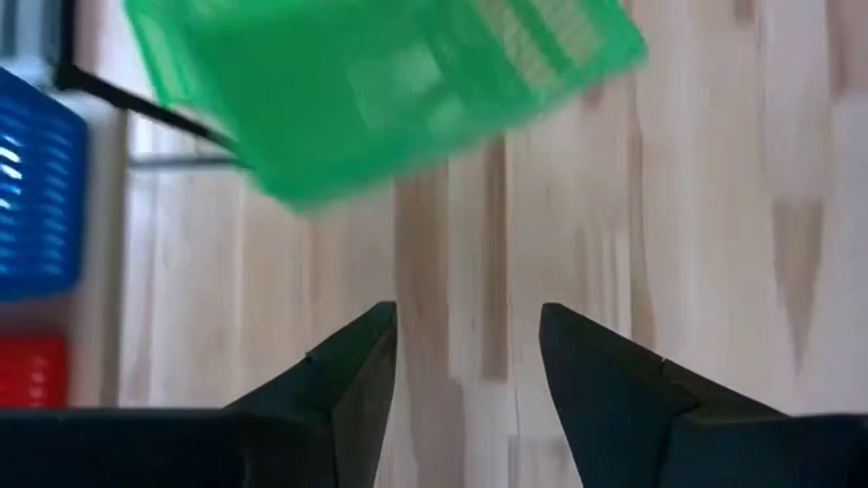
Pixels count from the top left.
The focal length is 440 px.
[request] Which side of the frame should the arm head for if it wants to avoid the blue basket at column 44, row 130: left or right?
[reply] Right
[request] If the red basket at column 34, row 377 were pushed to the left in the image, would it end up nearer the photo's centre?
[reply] No
